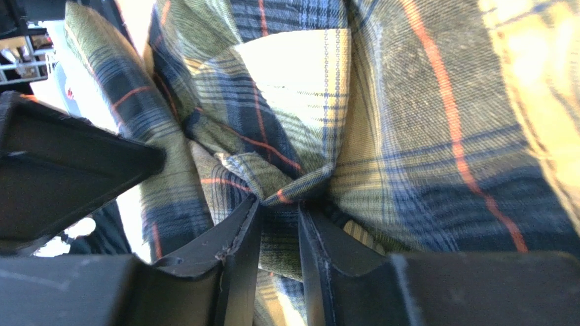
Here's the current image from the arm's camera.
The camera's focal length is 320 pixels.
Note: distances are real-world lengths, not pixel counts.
Point column 406, row 243 and point column 286, row 108 are 65 mm apart.
Of point column 406, row 243 and point column 75, row 196, the camera is farther from point column 75, row 196.
Seen from the camera, of point column 286, row 108 and point column 433, row 148 the further one is point column 286, row 108.
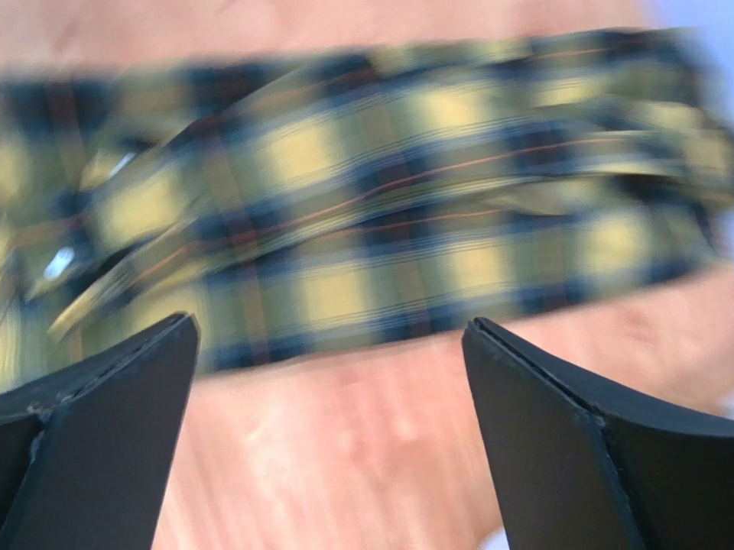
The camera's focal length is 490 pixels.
Point column 292, row 215 and point column 228, row 241 are 56 mm apart.
Of point column 519, row 500 and point column 228, row 241, the camera is farther from point column 228, row 241.
Seen from the camera, of point column 113, row 197 and point column 488, row 524 the further one is point column 488, row 524.
